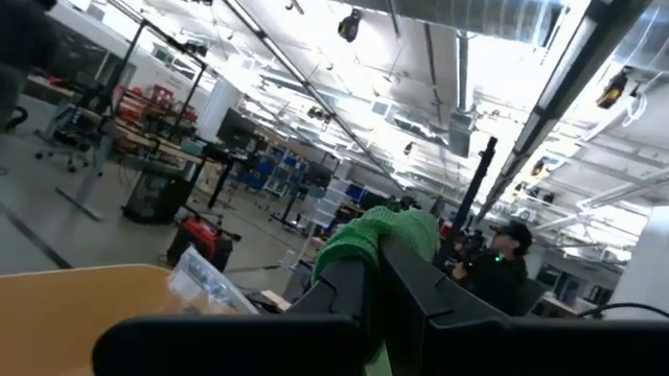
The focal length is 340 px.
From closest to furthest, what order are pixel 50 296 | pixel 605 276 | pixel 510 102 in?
pixel 50 296
pixel 510 102
pixel 605 276

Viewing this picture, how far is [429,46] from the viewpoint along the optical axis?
11.879 feet

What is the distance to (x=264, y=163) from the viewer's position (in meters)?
5.186

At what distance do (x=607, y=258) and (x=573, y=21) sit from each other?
4.013 m

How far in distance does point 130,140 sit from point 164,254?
44.59 inches

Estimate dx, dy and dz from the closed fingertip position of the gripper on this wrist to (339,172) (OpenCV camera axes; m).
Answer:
(0.029, -0.299, 5.173)

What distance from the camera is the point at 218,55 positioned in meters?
5.028

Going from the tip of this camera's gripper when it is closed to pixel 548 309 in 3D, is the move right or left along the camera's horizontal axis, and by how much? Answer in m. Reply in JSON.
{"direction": "right", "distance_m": 1.353}

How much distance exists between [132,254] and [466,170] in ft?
15.248

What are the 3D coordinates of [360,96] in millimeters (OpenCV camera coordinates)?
(369, -1486, 5340)

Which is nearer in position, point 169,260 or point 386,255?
point 386,255

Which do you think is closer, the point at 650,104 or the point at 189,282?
the point at 189,282

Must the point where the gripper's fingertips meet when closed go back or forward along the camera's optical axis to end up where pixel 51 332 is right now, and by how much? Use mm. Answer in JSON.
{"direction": "forward", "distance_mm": 196}

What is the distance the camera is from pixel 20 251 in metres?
2.085

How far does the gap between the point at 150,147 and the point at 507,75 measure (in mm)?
3622

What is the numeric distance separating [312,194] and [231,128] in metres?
1.554

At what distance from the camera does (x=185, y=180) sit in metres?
3.693

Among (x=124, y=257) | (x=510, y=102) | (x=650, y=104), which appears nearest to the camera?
(x=124, y=257)

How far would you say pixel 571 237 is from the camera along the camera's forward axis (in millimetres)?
4879

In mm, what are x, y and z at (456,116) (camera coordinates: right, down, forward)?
(1563, -973, 4418)

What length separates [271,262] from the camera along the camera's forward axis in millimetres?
3982

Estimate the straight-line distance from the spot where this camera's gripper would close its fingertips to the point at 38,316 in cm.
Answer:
33.6

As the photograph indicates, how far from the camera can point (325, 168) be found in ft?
17.335

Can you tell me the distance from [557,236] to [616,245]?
70.5 cm

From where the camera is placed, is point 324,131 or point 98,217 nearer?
point 98,217

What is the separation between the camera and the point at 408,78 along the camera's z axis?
14.390 feet

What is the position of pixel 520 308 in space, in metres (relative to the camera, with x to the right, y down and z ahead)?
(1.113, 0.716, 2.040)
